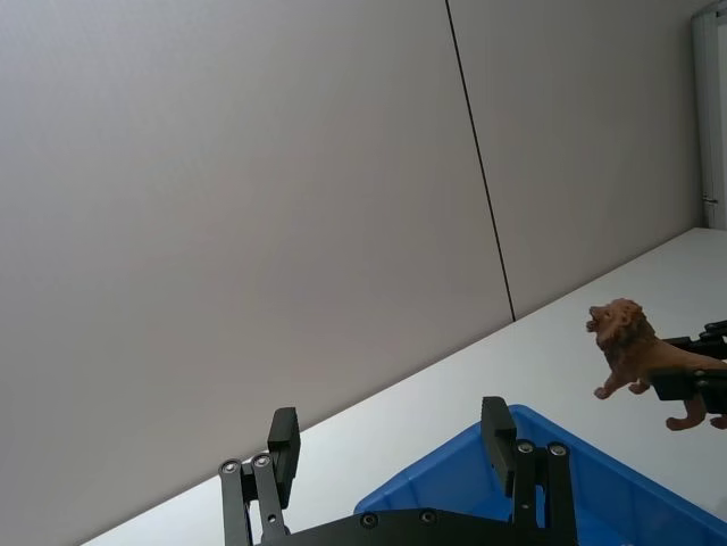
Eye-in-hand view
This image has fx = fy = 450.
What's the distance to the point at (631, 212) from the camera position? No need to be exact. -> roughly 0.75 metres
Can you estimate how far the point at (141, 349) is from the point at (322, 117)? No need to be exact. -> roughly 0.34 metres
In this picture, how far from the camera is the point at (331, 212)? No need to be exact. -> roughly 0.55 metres
